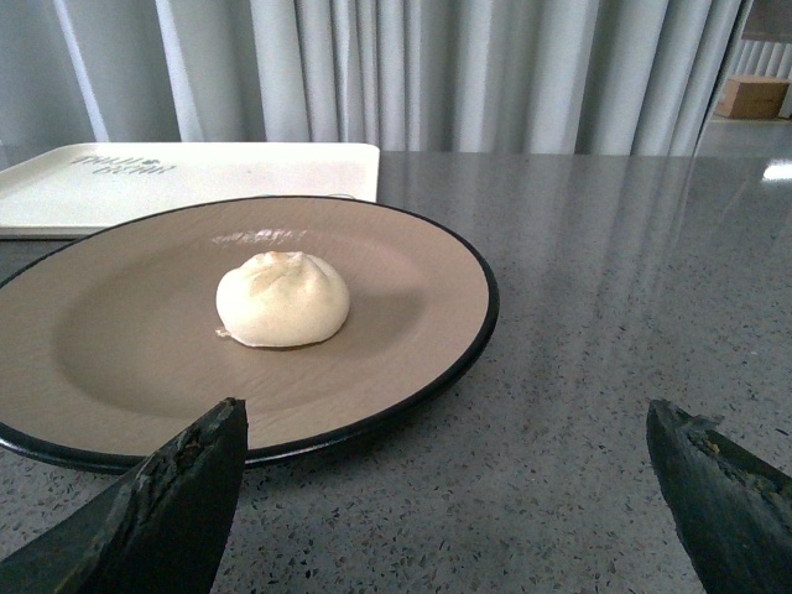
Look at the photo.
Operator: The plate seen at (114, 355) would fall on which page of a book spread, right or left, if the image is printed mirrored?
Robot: Right.
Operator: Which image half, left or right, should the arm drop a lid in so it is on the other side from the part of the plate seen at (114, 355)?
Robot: Right.
